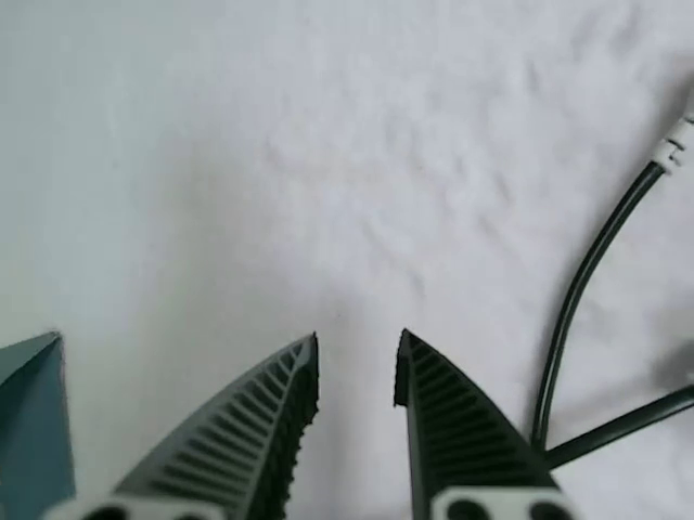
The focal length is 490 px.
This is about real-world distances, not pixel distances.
Euclidean point <577, 312>–point <445, 348> - 0.04 m
Euclidean point <270, 321>–point <123, 352> - 0.07 m
Euclidean point <268, 457>–point <370, 376> - 0.08 m
depth at point <445, 348> - 0.16 m
point <577, 312> observed depth - 0.15 m
point <370, 376> depth (from camera) - 0.16 m
sensor-to-point <270, 321> distance - 0.18 m
